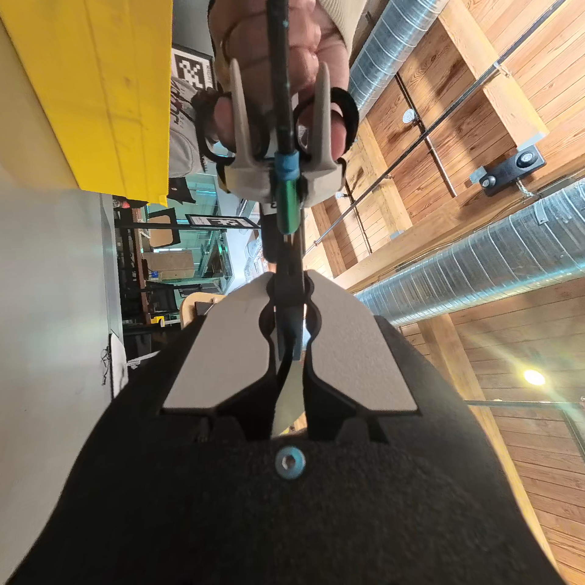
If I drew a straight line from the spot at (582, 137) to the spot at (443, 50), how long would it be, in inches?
73.5

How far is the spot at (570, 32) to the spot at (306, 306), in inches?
123.9

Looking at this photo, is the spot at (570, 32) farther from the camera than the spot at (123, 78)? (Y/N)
Y

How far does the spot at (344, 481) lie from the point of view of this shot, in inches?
1.8

